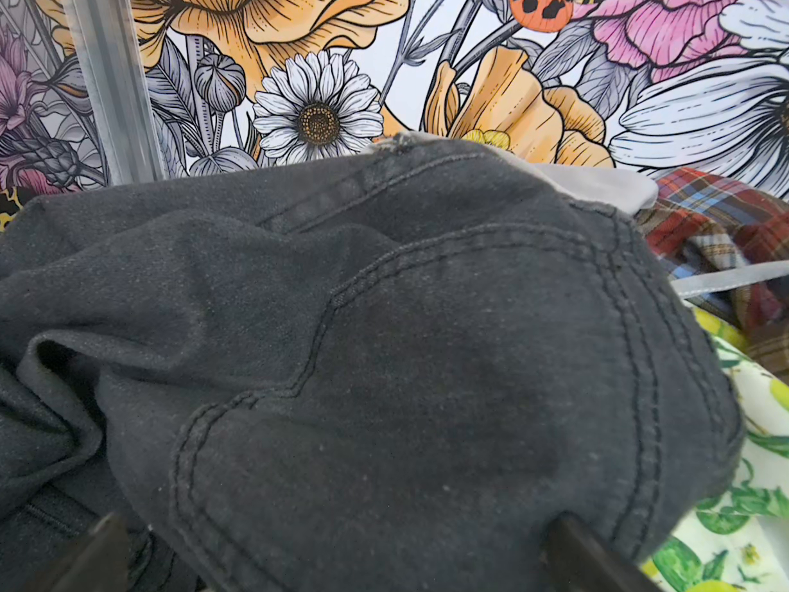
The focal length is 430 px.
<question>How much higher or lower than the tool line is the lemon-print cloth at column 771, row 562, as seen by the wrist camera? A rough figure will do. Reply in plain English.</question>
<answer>You need 8 cm down.</answer>
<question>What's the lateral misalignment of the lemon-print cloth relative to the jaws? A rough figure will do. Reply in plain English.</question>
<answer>Around 18 cm right.</answer>
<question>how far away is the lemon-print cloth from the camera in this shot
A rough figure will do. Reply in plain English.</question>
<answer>It's 18 cm away.</answer>
